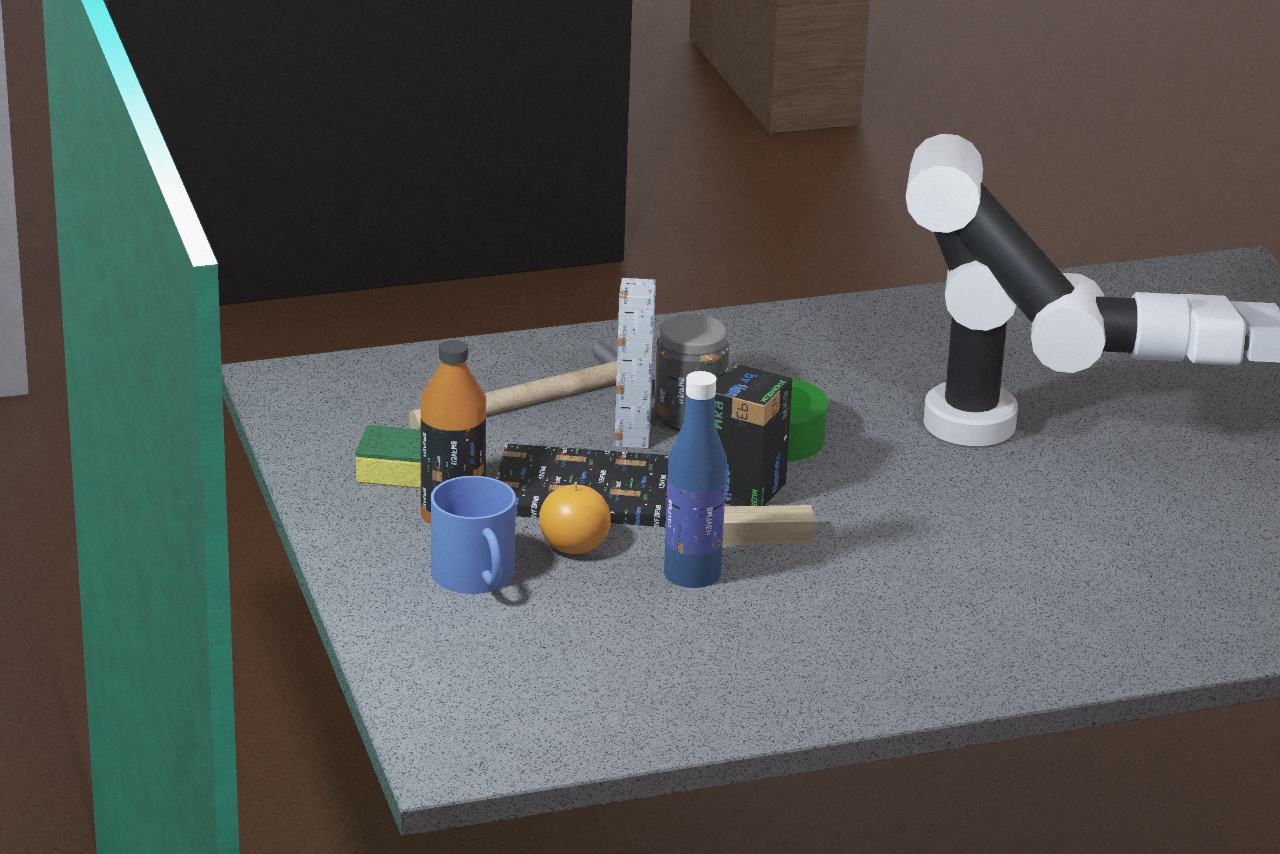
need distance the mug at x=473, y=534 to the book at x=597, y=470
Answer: 27 cm.
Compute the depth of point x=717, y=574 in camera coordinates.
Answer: 331 cm.
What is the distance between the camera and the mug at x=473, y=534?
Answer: 325 cm.
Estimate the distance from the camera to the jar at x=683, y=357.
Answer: 355 cm.
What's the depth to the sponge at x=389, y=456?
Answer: 345 cm.
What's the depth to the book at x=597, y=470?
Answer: 348 cm.
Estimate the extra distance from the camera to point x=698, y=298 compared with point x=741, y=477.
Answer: 197 cm.
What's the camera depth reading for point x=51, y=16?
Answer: 337 cm.
